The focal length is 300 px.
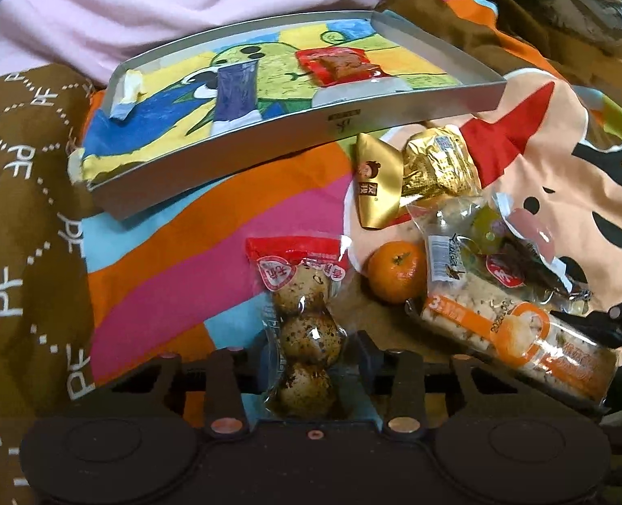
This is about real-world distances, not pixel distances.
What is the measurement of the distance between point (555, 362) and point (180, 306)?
0.649 feet

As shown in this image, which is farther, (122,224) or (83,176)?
(122,224)

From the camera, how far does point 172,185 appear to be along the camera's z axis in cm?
17.3

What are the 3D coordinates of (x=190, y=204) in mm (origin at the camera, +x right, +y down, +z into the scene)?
(-79, -32, 186)

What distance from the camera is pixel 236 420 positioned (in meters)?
0.059

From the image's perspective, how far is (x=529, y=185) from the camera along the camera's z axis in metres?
0.192

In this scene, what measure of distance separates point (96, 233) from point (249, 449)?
20.0 centimetres

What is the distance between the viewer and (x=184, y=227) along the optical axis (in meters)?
0.179

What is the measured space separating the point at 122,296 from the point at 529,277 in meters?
0.232

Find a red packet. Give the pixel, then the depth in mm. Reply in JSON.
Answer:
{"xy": [338, 63], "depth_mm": 232}

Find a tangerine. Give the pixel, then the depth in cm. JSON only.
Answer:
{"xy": [397, 270], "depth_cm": 15.5}

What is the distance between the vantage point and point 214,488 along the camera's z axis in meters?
0.040

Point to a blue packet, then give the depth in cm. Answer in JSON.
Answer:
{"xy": [235, 92], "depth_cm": 22.1}

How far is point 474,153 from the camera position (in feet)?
0.663

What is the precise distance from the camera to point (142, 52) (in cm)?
27.6

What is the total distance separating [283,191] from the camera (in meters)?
0.184

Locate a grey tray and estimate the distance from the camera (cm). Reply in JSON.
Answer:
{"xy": [352, 124], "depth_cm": 19.3}

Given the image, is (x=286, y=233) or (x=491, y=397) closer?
(x=491, y=397)

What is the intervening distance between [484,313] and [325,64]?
242 mm

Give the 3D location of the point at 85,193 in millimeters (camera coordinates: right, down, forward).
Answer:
(-178, -49, 188)

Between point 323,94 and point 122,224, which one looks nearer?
point 122,224
